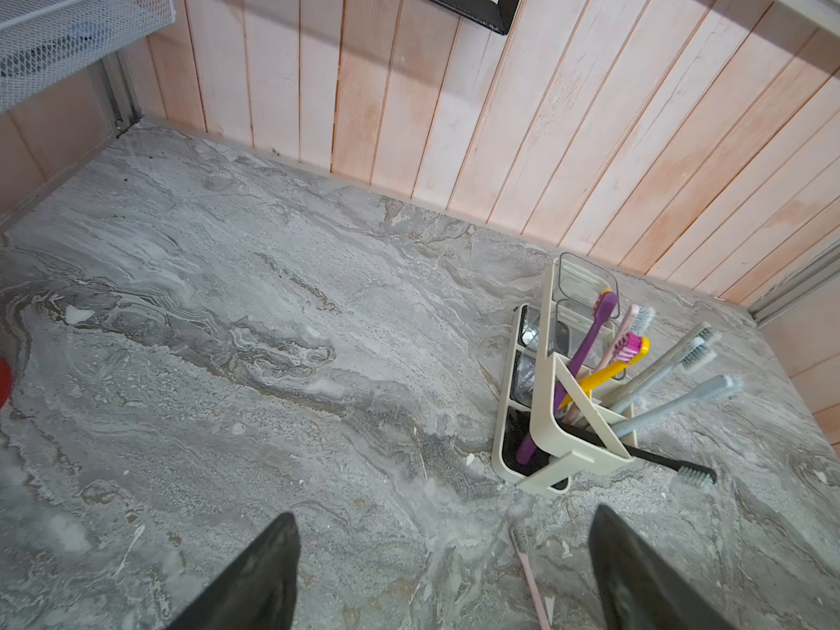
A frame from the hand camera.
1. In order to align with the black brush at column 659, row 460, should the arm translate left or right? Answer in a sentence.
With the gripper as reference, the black brush at column 659, row 460 sits to the right.
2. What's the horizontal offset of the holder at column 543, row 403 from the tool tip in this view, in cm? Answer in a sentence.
The TCP must translate sideways to align with the holder at column 543, row 403, by 8.2 cm right.
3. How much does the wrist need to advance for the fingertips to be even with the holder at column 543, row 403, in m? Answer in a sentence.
Only counting the approach direction, the holder at column 543, row 403 is forward of the fingertip plane by 0.172 m.
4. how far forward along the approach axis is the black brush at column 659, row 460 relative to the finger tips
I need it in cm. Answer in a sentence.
In the pointing direction, the distance still to close between the jaws and the black brush at column 659, row 460 is 12.5 cm.
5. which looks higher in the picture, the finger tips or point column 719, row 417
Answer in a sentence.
Point column 719, row 417 is higher in the picture.
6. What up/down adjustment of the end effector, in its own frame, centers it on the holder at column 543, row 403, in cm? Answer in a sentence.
In the end effector's frame, the vertical correction needed to align with the holder at column 543, row 403 is 10.1 cm down.
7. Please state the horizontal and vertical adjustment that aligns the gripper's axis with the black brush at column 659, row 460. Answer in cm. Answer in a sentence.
The sideways and vertical offset from the gripper's axis to the black brush at column 659, row 460 is 15.7 cm right and 11.3 cm down.
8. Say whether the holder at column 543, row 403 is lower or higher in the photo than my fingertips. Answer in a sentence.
The holder at column 543, row 403 is higher in the photo.
